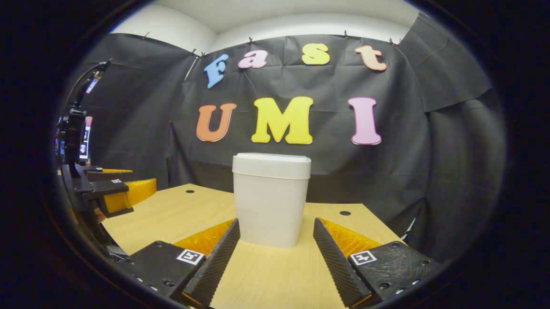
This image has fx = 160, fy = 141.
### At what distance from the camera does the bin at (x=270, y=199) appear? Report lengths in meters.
About 0.349 meters

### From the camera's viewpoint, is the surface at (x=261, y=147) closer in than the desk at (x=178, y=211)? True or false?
False

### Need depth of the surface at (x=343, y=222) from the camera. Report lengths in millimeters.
About 515 millimeters

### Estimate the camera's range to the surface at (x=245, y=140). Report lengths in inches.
About 34.6 inches

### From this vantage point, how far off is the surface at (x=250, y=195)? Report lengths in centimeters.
About 35.9 centimeters

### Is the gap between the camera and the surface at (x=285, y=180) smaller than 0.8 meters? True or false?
True

